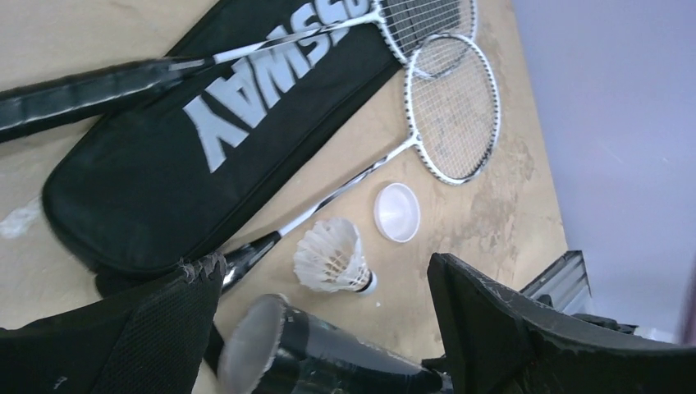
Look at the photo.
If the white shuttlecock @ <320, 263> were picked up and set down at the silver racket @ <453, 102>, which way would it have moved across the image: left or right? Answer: right
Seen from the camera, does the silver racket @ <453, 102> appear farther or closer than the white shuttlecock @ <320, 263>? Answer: farther
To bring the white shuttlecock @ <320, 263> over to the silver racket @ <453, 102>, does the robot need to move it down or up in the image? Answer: up
